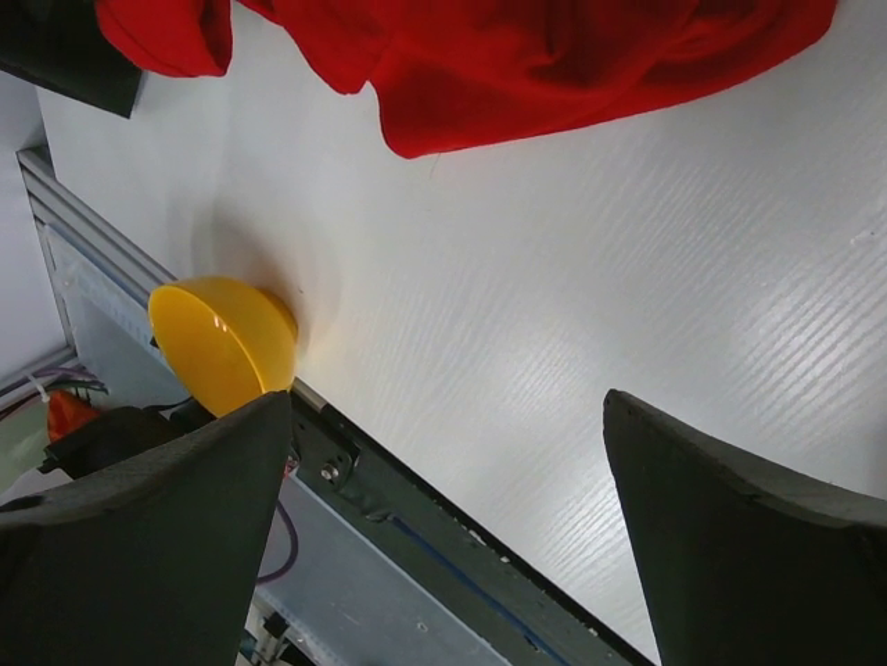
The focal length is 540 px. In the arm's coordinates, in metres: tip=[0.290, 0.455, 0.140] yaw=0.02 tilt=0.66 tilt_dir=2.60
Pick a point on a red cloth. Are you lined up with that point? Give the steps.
Red cloth: pixel (555, 56)
Spot straight below the gripper: (598, 254)
Error right in the image ≈ -0.014 m
Error up in the image ≈ 0.078 m
Image right, in the arm's axes = (cos(yaw), sin(yaw)) = (cos(0.02), sin(0.02)) = (1.000, 0.020)
Image up, in the arm's axes = (-sin(yaw), cos(yaw)) = (-0.020, 1.000)
Move = error right * image right + error up * image up = -0.014 * (1.000, 0.020) + 0.078 * (-0.020, 1.000) = (-0.016, 0.078) m
Goal = tip + move = (0.290, 0.455) + (-0.016, 0.078) = (0.274, 0.533) m
Length of the move = sqrt((-0.016)^2 + 0.078^2) = 0.080 m
Lined up (within 0.02 m)? 0.080 >= 0.02, so no
